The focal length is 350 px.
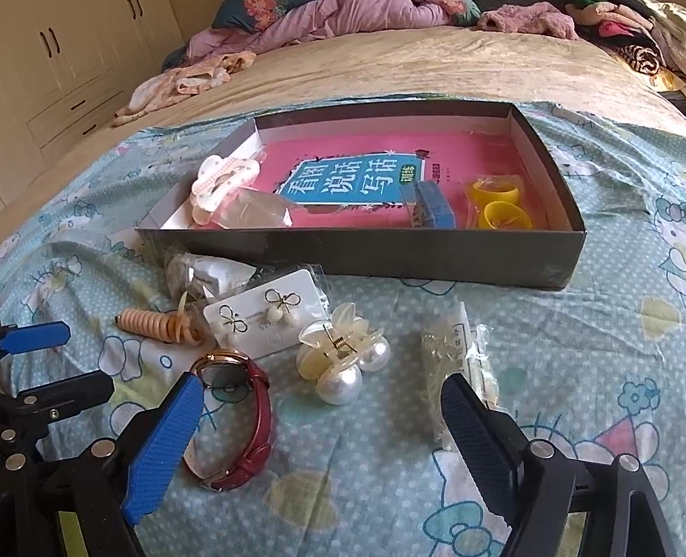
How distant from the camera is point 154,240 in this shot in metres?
0.225

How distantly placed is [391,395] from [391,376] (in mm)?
10

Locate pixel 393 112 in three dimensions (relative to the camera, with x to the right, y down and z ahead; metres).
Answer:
(0.056, -0.177, 0.333)

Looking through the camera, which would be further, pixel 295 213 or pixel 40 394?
pixel 295 213

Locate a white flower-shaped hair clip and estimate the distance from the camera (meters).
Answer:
[219,183], 0.273 meters

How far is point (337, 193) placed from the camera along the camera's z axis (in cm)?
26.9

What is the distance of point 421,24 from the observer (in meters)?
1.099

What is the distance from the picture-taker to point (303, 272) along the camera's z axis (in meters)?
0.180

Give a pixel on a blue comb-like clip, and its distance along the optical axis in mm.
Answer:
(429, 206), 187 mm

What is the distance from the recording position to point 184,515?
4.97 inches

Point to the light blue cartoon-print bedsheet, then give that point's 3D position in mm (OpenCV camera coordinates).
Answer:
(605, 345), at (140, 34, 140)

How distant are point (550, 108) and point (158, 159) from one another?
0.563m

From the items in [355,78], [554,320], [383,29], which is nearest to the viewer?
[554,320]

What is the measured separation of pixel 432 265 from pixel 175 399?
0.143m

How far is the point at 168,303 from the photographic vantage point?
0.219m

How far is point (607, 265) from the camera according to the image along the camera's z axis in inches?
6.78

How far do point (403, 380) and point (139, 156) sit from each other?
57.1cm

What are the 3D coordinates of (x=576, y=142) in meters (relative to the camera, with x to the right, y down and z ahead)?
(0.250, -0.144, 0.282)

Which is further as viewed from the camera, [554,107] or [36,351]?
[554,107]

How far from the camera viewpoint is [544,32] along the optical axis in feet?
2.972
